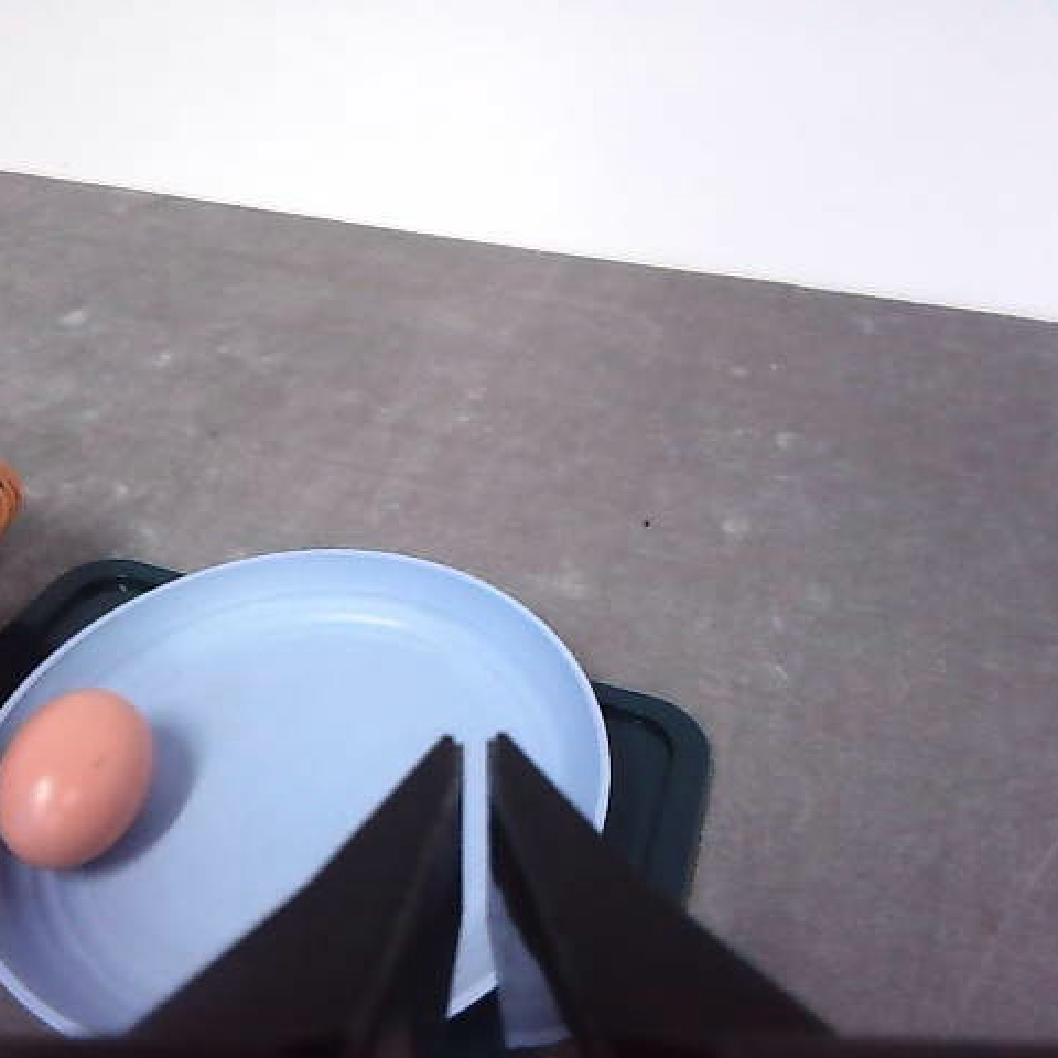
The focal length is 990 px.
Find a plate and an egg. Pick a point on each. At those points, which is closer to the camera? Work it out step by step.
Plate: pixel (320, 706), depth: about 35.9 cm
Egg: pixel (73, 776), depth: about 28.9 cm
Compare the depths: 28.9 < 35.9
Closer to the camera: egg
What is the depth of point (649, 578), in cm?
43.2
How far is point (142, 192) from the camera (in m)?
0.779
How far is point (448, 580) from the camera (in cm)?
37.9
